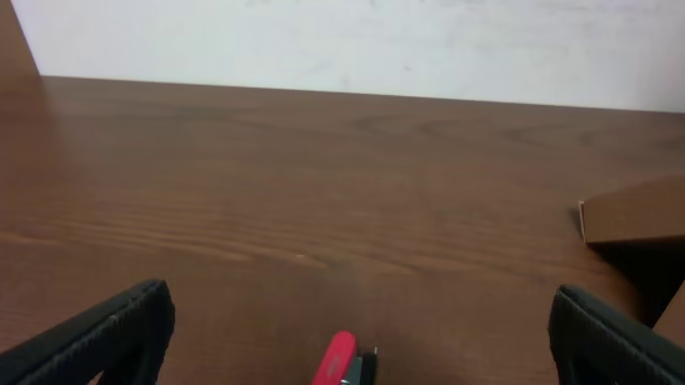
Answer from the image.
How should I move, left or right, to get my gripper in line with the box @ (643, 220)?
Answer: right
How far to go forward till I'm level with the box?
Answer: roughly 16.8 centimetres
